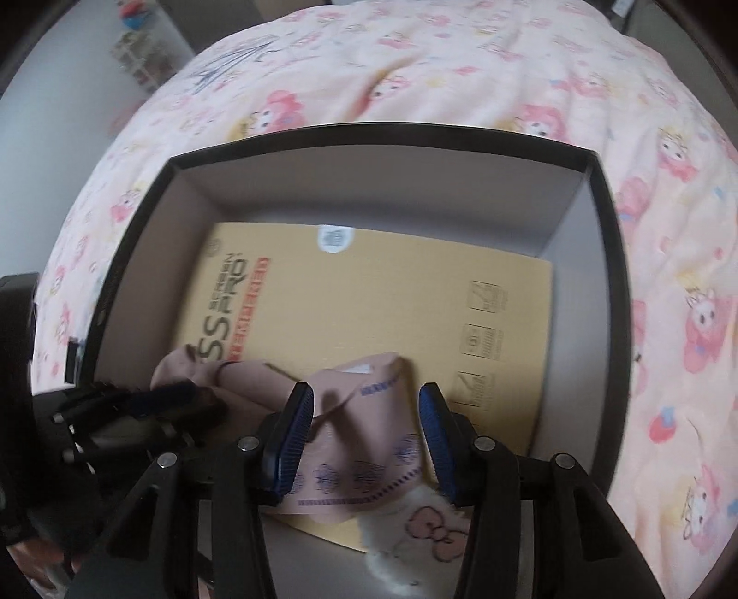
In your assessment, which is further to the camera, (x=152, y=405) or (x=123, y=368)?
(x=123, y=368)

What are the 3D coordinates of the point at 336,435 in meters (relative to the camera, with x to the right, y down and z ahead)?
(-0.016, 0.064, 0.142)

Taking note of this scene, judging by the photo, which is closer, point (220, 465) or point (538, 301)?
point (220, 465)

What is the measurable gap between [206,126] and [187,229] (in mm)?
271

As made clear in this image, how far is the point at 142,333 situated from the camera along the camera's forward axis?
182 mm

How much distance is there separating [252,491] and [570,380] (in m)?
0.142

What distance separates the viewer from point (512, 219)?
0.525 ft

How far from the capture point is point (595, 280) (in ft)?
0.324

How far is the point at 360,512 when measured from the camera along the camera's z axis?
12.8cm

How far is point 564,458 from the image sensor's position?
0.064 metres

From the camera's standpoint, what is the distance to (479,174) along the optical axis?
13.4 cm

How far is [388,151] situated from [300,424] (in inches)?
5.44

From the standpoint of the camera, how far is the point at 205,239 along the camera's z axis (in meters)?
0.224

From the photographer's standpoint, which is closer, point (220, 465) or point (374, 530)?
point (220, 465)

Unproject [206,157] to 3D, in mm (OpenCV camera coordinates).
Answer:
(-116, -115, 161)

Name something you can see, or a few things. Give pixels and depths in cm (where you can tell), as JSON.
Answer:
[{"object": "pink bow drawing", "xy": [428, 529], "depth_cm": 11.8}, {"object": "bed", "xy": [414, 70]}, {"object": "open dark box", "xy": [599, 257], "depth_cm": 9.5}]

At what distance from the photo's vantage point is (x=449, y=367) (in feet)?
0.515

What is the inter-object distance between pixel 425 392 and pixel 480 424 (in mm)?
63
